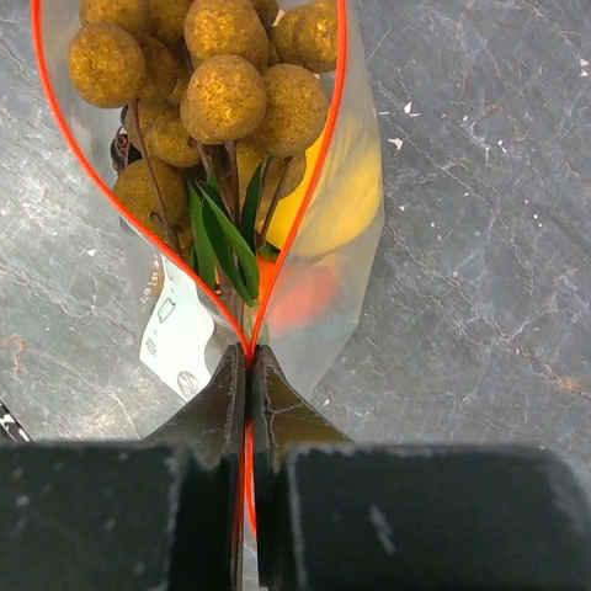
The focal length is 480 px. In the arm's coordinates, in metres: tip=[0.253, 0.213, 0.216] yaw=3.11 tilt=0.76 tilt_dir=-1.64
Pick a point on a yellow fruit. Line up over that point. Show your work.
Yellow fruit: pixel (106, 64)
Spot straight below the gripper: (243, 284)
Offset right in the picture ≈ -0.038 m
Offset up in the picture ≈ 0.079 m
Picture right, in the arm's axes = (cos(yaw), sin(yaw)) = (cos(3.11), sin(3.11)) = (-1.000, 0.032)
Picture up, in the arm's axes = (-sin(yaw), cos(yaw)) = (-0.032, -1.000)
Move = offset right · picture right + offset up · picture up = -0.038 · (-1.000, 0.032) + 0.079 · (-0.032, -1.000) = (0.035, -0.080) m
Goal = tip + move = (0.253, 0.213) + (0.035, -0.080) = (0.288, 0.133) m
Length of the move = √(0.035² + (-0.080)²) = 0.087 m
Already lined up (within 0.02 m)? 0.087 ≥ 0.02, so no
